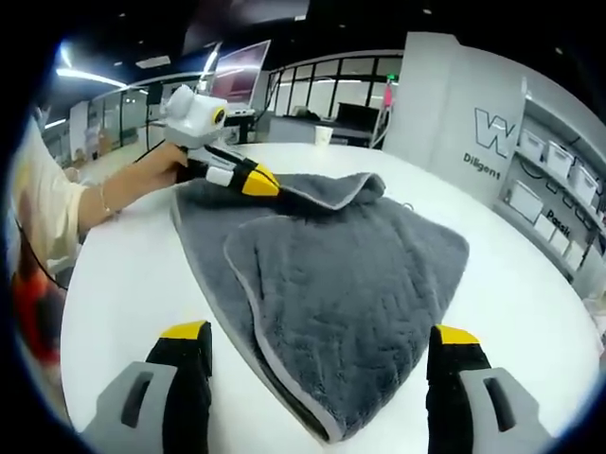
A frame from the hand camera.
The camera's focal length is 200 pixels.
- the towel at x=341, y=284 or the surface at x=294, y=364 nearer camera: the surface at x=294, y=364
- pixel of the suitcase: no suitcase visible
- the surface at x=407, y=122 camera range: 2.11 m
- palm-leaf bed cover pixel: palm-leaf bed cover not visible
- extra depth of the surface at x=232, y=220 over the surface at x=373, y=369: 0.13 m
